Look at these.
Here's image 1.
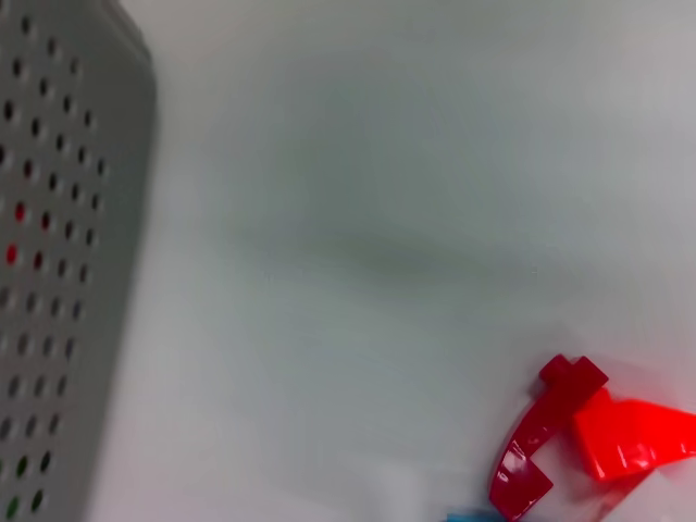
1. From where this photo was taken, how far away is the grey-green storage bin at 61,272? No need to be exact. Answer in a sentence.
Its depth is about 175 mm.
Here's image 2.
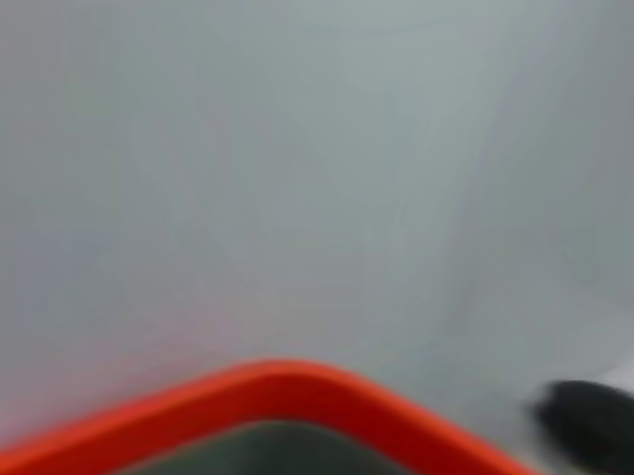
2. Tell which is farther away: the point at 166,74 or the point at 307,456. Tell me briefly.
Farther: the point at 307,456
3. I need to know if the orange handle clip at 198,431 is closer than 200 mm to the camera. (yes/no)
No
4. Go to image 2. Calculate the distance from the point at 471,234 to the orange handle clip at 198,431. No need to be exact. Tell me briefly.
233 mm or so.
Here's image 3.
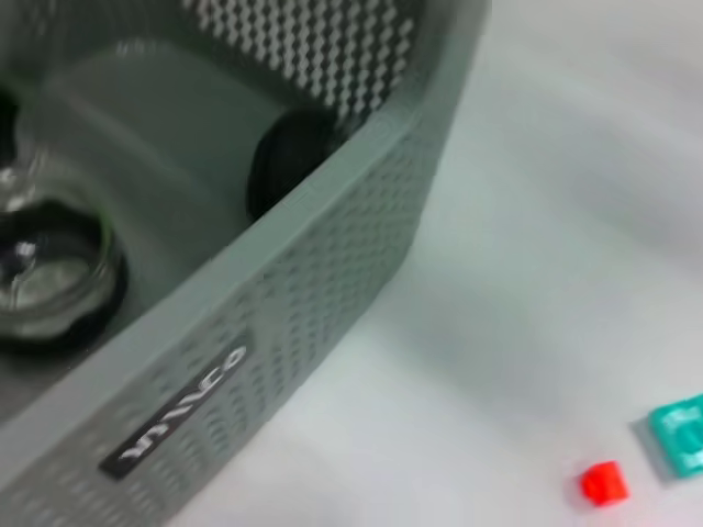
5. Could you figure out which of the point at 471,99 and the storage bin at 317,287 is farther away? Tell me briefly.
The point at 471,99, by depth.
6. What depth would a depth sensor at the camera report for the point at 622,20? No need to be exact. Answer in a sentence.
Its depth is about 479 mm.
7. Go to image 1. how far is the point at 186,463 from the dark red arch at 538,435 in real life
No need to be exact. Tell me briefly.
About 107 mm, straight-line.
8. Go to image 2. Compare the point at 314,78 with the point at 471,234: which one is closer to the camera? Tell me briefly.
the point at 314,78
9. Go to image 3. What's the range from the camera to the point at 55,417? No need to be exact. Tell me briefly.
Looks like 142 mm.
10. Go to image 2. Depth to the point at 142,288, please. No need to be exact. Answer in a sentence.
The point at 142,288 sits about 378 mm away.
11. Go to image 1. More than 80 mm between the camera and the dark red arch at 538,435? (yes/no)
Yes
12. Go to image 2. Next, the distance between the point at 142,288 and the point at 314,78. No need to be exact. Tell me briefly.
~107 mm
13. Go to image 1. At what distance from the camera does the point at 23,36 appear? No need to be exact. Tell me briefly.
Somewhere near 150 mm.
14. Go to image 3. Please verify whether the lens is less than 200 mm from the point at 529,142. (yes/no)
No
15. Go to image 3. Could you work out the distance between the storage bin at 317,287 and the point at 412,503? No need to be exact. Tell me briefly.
Around 114 mm, point to point.
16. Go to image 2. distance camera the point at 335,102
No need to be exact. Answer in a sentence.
It's roughly 428 mm from the lens.
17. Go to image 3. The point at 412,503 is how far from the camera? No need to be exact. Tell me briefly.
Roughly 289 mm.
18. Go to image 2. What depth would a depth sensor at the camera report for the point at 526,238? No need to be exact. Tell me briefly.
645 mm.
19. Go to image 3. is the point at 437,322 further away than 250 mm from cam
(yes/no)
Yes
